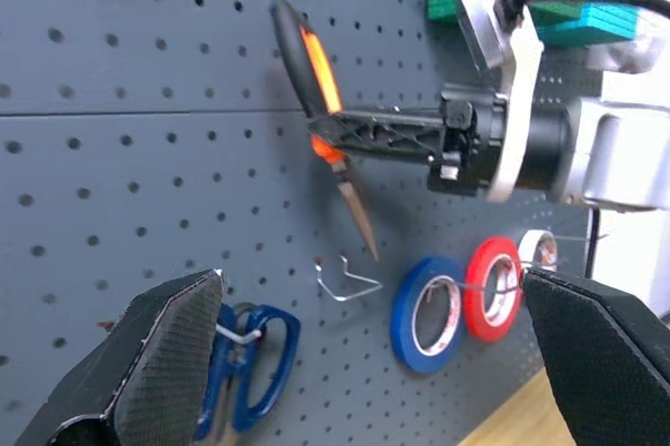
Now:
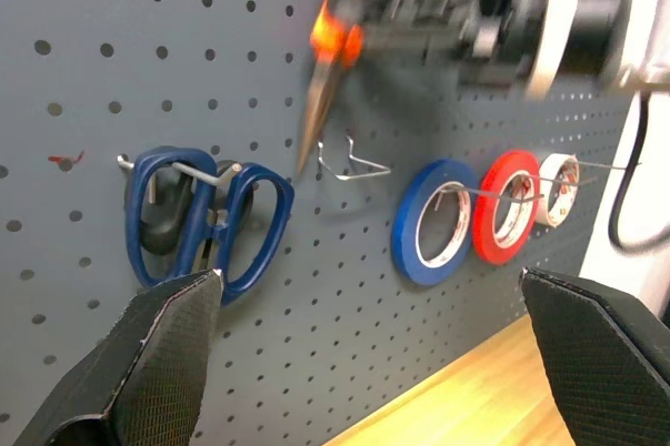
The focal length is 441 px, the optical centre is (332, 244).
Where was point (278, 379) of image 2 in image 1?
out of view
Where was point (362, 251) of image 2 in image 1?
[365, 350]
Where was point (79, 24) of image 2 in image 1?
[119, 217]
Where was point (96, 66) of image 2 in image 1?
[132, 245]
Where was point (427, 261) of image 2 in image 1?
[426, 350]
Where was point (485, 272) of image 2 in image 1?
[482, 348]
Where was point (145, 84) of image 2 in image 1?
[171, 251]
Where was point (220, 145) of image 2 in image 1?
[234, 287]
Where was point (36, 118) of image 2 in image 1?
[86, 295]
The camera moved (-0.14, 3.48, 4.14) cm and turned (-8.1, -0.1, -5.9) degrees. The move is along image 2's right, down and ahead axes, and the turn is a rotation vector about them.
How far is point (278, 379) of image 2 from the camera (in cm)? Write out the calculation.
Same point in image 1: out of view, so can't triangulate
Depth ≈ 33.7 cm
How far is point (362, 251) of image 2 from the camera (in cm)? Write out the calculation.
Same point in image 1: (365, 350)
Lens distortion: small
Without the rotation = (365, 350) rotated by (8.1, 0.1, 5.9) degrees = (357, 289)
Disparity in y = 289 - 251 = 38 px
Pixels from centre = 289 - 244 = 45 px
Depth = (focal length * move down - pixels from centre * move ahead) / disparity = (441 * 3.48 - 45 * 4.14) / 38 = (1534.68 - 186.3) / 38 = 1348.38 / 38 = 35.5 cm
